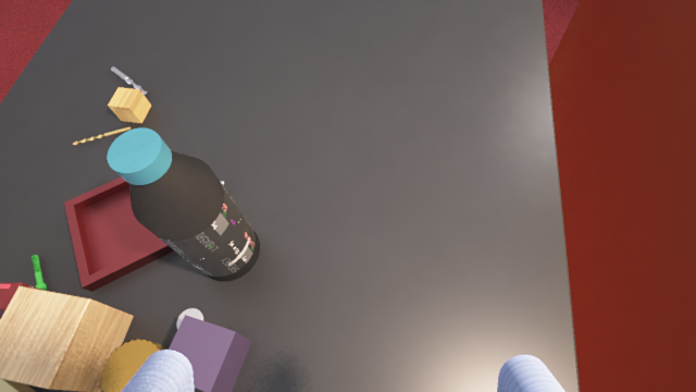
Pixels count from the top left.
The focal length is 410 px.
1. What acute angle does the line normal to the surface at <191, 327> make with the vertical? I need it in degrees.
0 degrees
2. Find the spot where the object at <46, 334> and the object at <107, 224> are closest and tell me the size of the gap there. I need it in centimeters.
1.3 centimetres
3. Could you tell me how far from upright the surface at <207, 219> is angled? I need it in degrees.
0 degrees
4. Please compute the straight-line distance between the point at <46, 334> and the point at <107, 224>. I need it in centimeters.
12.4 centimetres
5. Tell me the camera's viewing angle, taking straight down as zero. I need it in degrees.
28 degrees
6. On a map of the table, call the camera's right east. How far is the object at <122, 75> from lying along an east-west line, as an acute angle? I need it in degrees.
39 degrees
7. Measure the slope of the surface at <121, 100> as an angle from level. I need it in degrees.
1 degree
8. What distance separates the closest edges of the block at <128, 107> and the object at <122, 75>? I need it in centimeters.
0.9 centimetres
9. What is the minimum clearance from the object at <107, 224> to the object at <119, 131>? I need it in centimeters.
6.5 centimetres
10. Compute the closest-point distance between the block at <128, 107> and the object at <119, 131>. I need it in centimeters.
0.8 centimetres
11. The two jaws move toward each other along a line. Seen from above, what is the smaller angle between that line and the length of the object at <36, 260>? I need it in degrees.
59 degrees
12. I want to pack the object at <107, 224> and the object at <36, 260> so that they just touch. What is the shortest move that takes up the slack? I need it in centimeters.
3.4 centimetres
